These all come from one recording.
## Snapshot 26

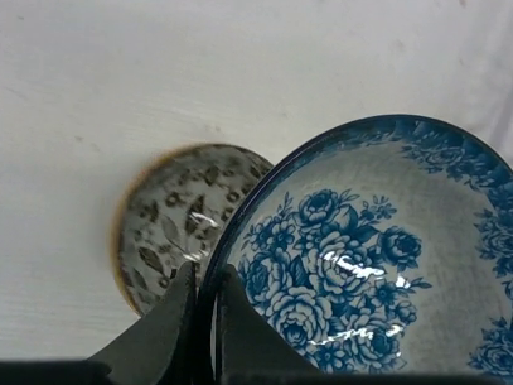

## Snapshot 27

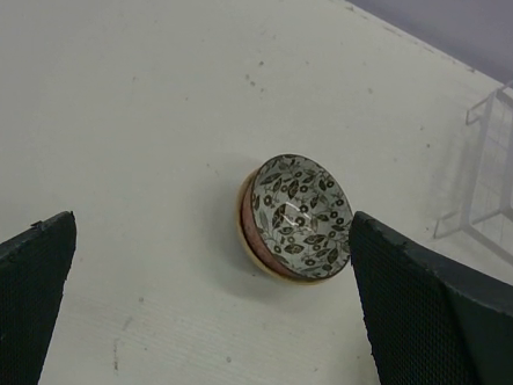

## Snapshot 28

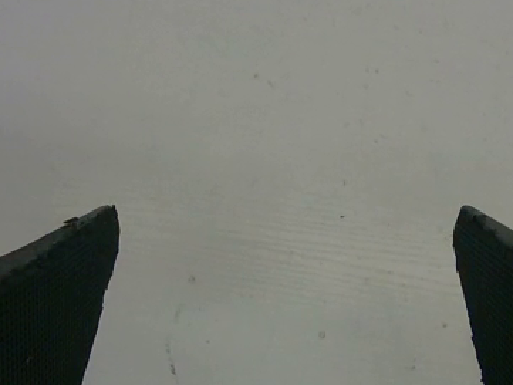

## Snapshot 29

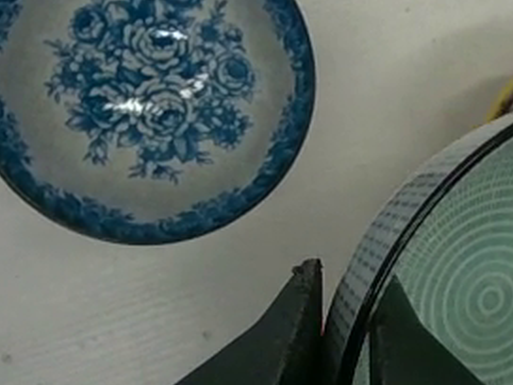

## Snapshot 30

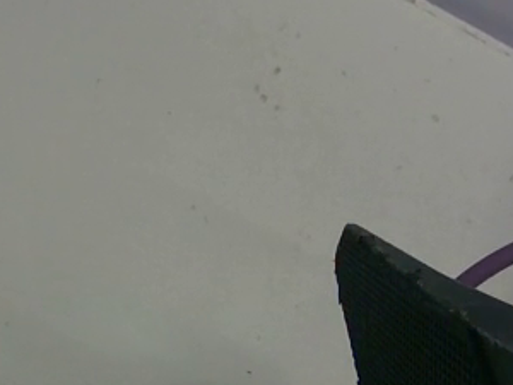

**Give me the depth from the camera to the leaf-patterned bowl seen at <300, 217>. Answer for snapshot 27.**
About 0.462 m.

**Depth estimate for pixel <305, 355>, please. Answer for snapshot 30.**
That's 0.473 m.

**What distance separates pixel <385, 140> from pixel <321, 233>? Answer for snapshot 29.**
Roughly 0.055 m.

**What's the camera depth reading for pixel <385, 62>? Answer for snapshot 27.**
Roughly 0.664 m from the viewpoint.

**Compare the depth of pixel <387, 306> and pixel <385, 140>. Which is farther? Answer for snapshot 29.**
It would be pixel <385, 140>.

